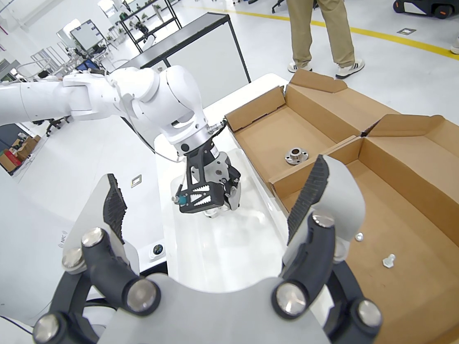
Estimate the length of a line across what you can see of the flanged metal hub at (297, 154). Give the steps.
Real size ≈ 5.4 cm
Edges: (286, 161), (305, 150)
Size in pixels = √((305 - 286)² + (161 - 150)²) = 22 px
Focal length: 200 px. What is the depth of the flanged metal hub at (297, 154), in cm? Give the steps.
Depth = focal length · real size / size in pixels = 200 · 5.4 / 22 = 49.1 cm
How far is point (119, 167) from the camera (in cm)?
212.8
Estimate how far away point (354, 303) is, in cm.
6.0
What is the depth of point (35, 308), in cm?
34.4
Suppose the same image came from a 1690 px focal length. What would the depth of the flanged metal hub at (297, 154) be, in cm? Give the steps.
Depth = focal length · real size / size in pixels = 1690 · 5.4 / 22 = 414.8 cm
